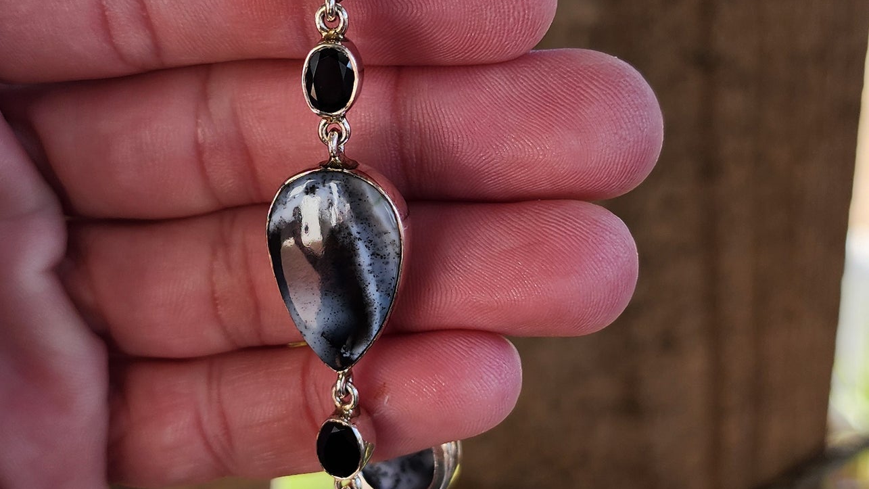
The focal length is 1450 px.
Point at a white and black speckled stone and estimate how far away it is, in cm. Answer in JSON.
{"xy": [336, 259], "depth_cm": 18.5}
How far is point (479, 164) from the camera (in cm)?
19.3
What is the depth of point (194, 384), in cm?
22.3
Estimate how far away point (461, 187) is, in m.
0.198
